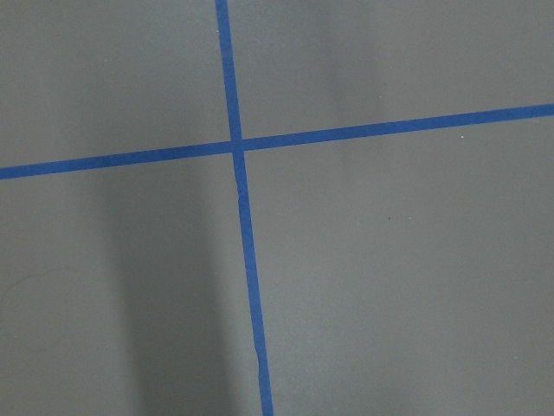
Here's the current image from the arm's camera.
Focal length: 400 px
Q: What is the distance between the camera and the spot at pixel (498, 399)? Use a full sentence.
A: The range from the camera to the spot at pixel (498, 399) is 0.363 m.
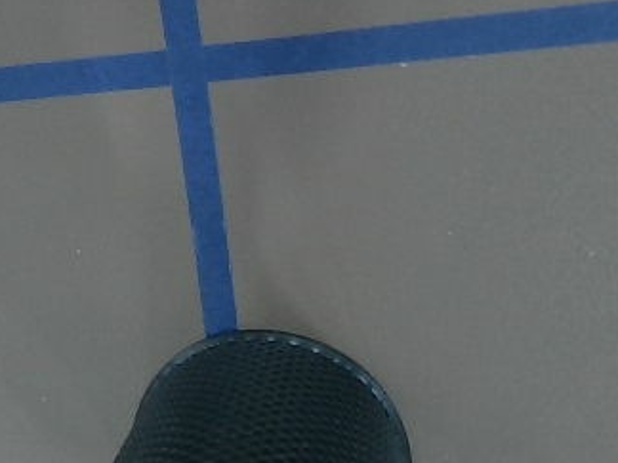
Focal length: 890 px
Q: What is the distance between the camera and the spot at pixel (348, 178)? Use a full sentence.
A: The range from the camera to the spot at pixel (348, 178) is 0.241 m.
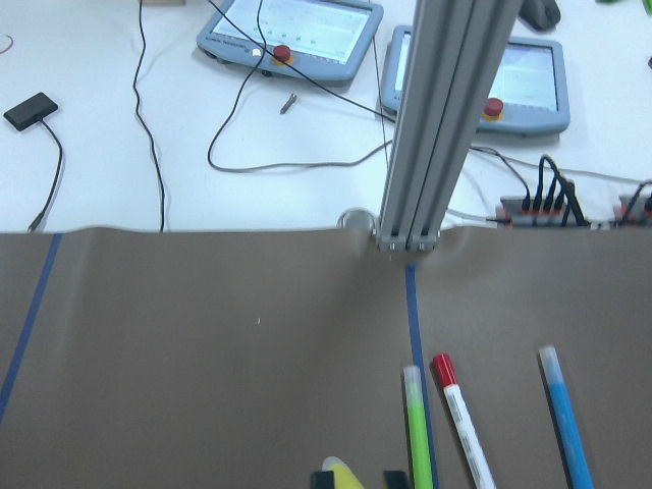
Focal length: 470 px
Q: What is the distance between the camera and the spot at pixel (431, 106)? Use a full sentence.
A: The range from the camera to the spot at pixel (431, 106) is 0.370 m.
